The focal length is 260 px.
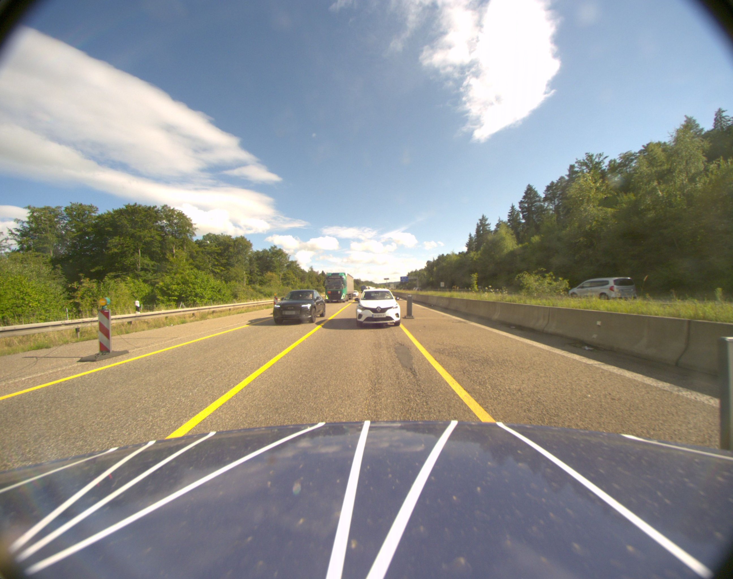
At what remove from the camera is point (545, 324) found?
826cm

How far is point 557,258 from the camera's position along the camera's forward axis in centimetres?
3869

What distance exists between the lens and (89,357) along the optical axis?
703cm

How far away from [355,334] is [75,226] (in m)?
89.1

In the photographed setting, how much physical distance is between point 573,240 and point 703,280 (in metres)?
11.4

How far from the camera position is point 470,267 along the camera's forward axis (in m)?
68.2

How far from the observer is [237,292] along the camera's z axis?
35.4 metres

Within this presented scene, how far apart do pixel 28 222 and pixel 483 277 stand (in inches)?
4217

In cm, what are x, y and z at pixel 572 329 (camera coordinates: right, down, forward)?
(569, 103, 715)

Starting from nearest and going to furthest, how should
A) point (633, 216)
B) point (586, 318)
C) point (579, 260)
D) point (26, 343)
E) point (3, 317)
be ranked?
point (586, 318), point (26, 343), point (3, 317), point (633, 216), point (579, 260)

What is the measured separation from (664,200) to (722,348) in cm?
2923

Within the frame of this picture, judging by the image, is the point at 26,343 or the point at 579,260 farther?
the point at 579,260

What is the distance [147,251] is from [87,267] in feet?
53.3

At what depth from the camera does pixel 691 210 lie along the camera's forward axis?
2138cm

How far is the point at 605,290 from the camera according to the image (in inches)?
738

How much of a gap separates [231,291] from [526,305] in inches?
1430

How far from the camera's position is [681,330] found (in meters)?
4.64

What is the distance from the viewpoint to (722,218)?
19730mm

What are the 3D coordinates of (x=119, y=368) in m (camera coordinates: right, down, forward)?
(-5.73, 1.76, 5.93)

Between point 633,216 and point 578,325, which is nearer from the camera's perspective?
point 578,325

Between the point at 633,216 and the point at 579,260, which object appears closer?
the point at 633,216

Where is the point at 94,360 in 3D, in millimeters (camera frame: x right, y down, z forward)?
(-6674, 1657, 6271)

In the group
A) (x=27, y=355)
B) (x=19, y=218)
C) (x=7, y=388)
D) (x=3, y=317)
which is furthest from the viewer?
(x=19, y=218)
